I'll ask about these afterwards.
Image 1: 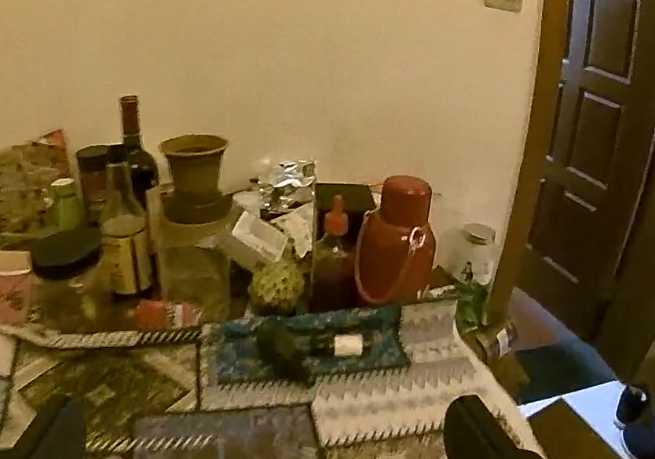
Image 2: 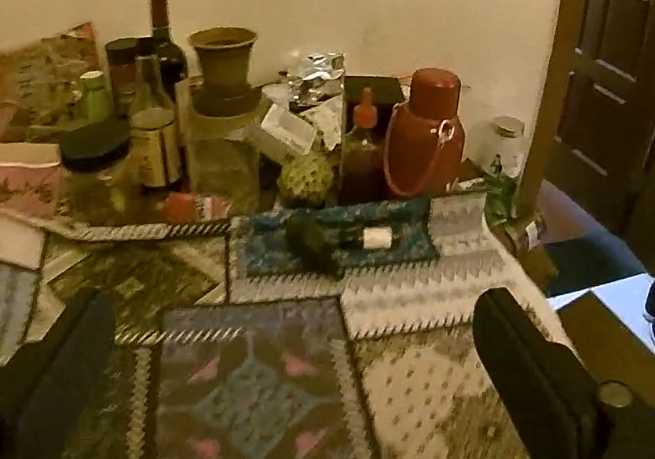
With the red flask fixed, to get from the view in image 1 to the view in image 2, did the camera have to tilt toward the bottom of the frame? yes
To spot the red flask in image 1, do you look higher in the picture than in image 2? no
